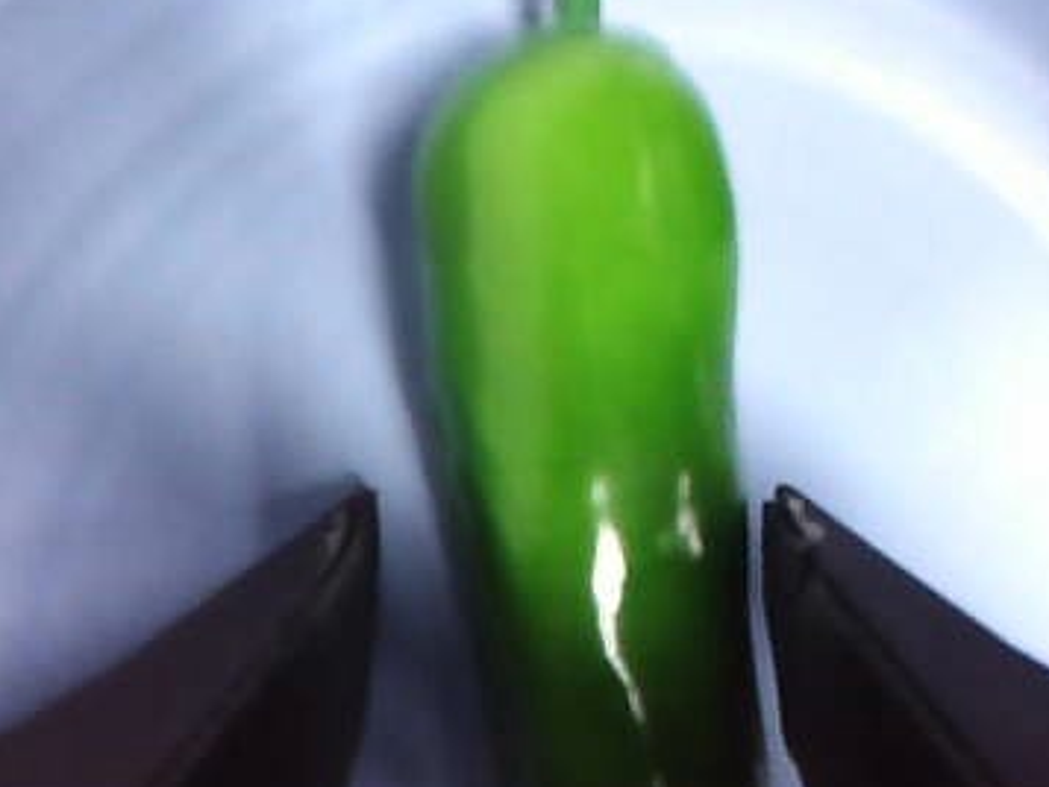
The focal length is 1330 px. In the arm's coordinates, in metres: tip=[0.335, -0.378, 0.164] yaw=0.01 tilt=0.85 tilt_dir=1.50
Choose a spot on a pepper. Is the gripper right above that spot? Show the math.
Pepper: at (583, 324)
Going straight down, the gripper lands at: (573, 535)
Gap right in the image ≈ -0.001 m
Gap up in the image ≈ 0.015 m
Image right, in the arm's axes = (cos(yaw), sin(yaw)) = (cos(0.01), sin(0.01)) = (1.000, 0.010)
Image up, in the arm's axes = (-sin(yaw), cos(yaw)) = (-0.010, 1.000)
Move = gap right × image right + gap up × image up = -0.001 × (1.000, 0.010) + 0.015 × (-0.010, 1.000) = (-0.001, 0.015) m
Goal = tip + move = (0.335, -0.378) + (-0.001, 0.015) = (0.334, -0.363) m
Length of the move = √((-0.001)² + 0.015²) = 0.015 m
Lined up (within 0.02 m)? 0.015 < 0.02, so yes
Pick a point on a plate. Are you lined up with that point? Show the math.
Plate: at (1024, 386)
Going straight down, the gripper lands at: (573, 535)
Gap right in the image ≈ 0.063 m
Gap up in the image ≈ 0.031 m
Image right, in the arm's axes = (cos(yaw), sin(yaw)) = (cos(0.01), sin(0.01)) = (1.000, 0.010)
Image up, in the arm's axes = (-sin(yaw), cos(yaw)) = (-0.010, 1.000)
Move = gap right × image right + gap up × image up = 0.063 × (1.000, 0.010) + 0.031 × (-0.010, 1.000) = (0.063, 0.032) m
Goal = tip + move = (0.335, -0.378) + (0.063, 0.032) = (0.398, -0.346) m
Length of the move = √(0.063² + 0.032²) = 0.071 m
Lined up (within 0.02 m)? 0.071 ≥ 0.02, so no
